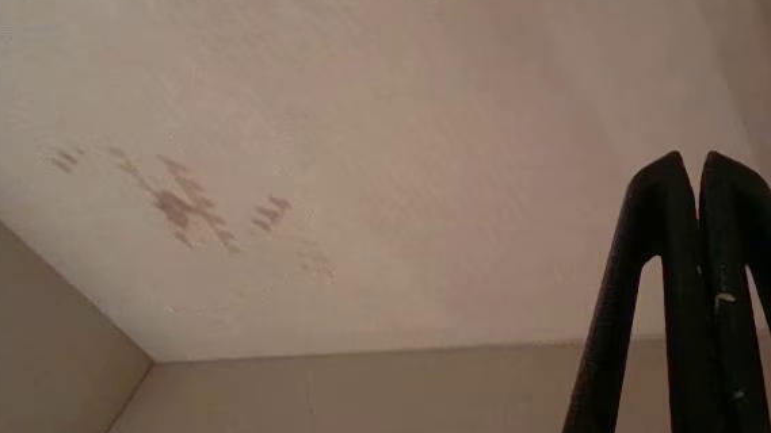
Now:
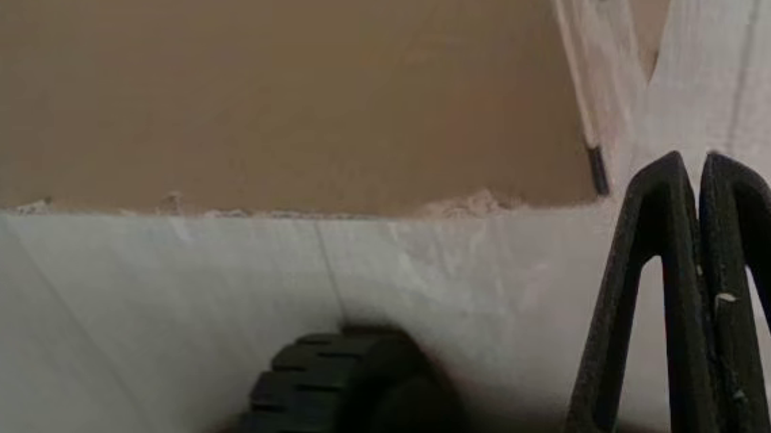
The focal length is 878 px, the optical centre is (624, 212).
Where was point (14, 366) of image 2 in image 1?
out of view
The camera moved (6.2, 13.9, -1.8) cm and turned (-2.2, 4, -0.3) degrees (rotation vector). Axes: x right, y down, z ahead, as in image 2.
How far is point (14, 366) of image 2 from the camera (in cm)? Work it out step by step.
In image 1: out of view, so can't triangulate
Depth by eye ≈ 61.9 cm
